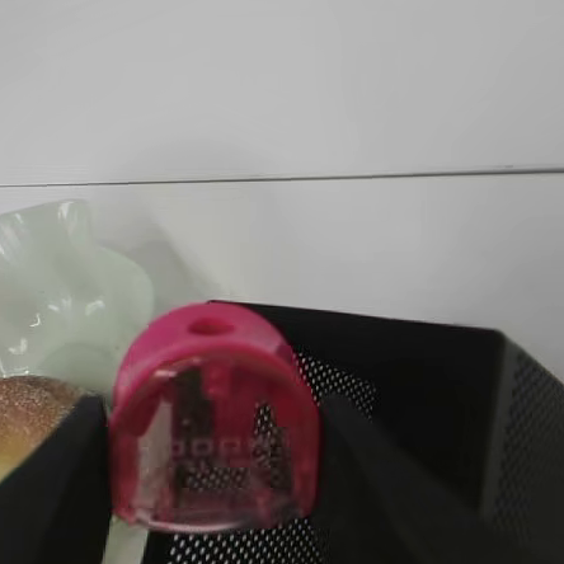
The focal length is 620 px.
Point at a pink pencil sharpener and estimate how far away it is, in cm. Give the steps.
Position in the image: (208, 422)
Edges: (214, 302), (214, 532)
Span in pixels = 532 − 302 = 230 px
Real span ≈ 4.1 cm
Depth = focal length × real span / span in pixels = 620 × 4.1 / 230 = 11.1 cm
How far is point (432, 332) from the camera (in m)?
0.123
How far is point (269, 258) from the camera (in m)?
0.292
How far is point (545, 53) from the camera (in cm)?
23.8
